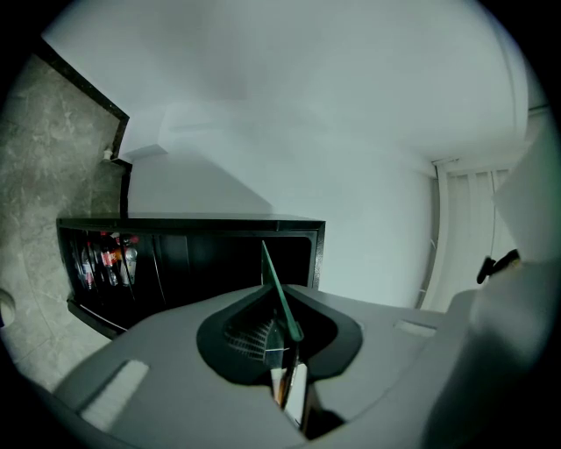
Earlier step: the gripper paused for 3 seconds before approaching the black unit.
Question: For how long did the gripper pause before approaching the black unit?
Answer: 3 seconds

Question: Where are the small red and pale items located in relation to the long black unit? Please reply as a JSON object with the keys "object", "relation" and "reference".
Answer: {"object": "small red and pale items", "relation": "in", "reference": "long black unit"}

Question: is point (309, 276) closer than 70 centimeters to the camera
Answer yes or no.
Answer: Yes.

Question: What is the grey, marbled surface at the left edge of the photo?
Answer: A tiled floor

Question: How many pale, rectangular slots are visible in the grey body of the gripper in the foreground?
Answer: There are two pale, rectangular slots.

